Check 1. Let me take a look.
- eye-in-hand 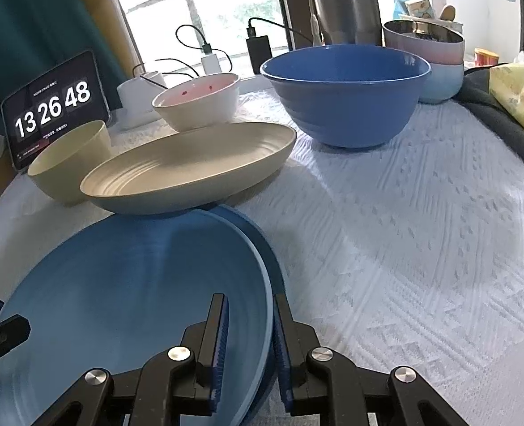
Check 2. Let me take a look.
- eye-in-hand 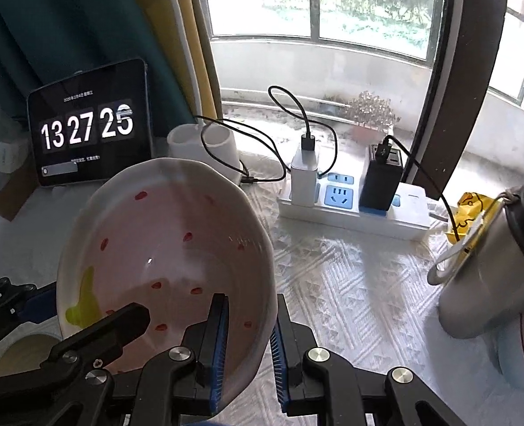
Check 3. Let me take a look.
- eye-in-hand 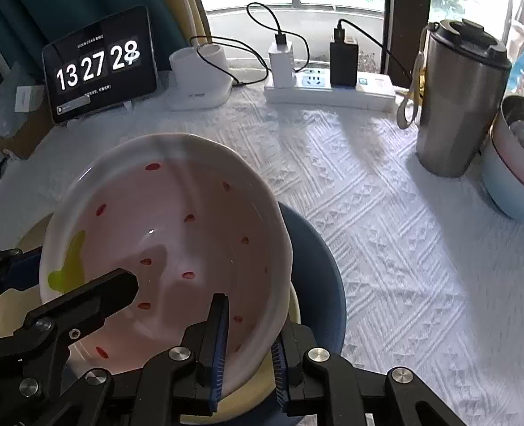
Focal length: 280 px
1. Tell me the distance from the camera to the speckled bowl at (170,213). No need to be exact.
145 mm from the camera.
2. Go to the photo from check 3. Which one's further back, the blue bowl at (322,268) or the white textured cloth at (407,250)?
Farther: the white textured cloth
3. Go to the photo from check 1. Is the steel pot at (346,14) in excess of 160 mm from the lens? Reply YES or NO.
YES
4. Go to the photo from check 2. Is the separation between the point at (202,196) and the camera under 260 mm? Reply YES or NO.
YES
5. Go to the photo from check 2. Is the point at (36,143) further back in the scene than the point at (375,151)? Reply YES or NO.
YES
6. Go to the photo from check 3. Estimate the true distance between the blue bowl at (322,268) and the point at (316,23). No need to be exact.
The distance is about 1850 mm.
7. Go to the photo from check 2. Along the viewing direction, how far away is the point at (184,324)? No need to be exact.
Looks like 145 mm.
